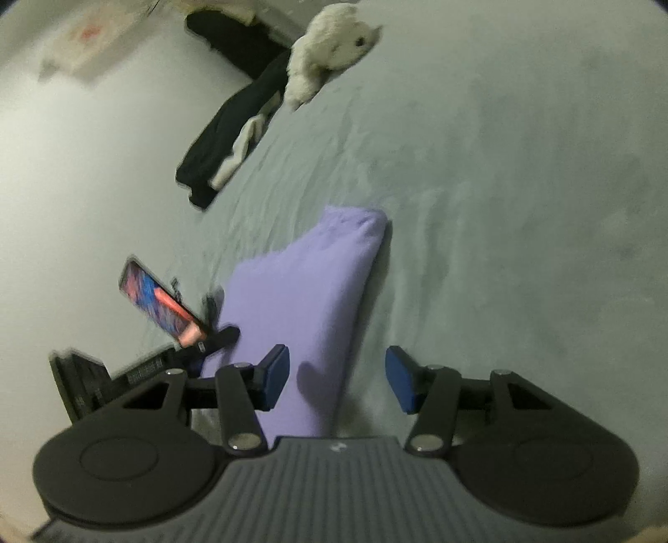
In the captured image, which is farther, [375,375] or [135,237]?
[135,237]

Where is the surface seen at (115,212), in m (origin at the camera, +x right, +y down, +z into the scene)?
(-1.248, -0.364, 1.405)

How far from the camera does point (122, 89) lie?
57.01 inches

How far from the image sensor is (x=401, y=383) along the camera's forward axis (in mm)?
97

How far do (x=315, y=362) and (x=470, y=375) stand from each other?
0.295 feet

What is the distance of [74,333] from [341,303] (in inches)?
67.09

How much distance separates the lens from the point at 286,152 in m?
0.488

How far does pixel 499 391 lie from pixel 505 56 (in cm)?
24.6

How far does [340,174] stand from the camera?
29.2 centimetres

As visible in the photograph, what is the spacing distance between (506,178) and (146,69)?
2516 mm

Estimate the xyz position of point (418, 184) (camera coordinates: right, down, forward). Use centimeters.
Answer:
(5.4, -6.1, 19.4)

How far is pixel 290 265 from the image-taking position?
240 mm

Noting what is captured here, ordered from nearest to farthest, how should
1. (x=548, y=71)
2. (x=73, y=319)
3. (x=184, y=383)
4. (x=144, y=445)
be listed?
1. (x=144, y=445)
2. (x=184, y=383)
3. (x=548, y=71)
4. (x=73, y=319)

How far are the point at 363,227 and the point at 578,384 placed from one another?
0.515 feet

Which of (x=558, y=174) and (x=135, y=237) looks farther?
(x=135, y=237)

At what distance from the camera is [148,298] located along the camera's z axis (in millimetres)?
368

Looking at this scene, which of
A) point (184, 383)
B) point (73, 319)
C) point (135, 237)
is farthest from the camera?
point (135, 237)

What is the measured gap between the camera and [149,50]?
157.0 cm

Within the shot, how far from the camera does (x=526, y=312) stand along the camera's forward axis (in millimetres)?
105

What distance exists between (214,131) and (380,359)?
37.18 inches

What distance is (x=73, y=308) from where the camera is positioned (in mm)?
1186

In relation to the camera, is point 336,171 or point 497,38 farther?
point 336,171

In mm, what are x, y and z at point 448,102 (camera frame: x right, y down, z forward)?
(88, -137, 206)
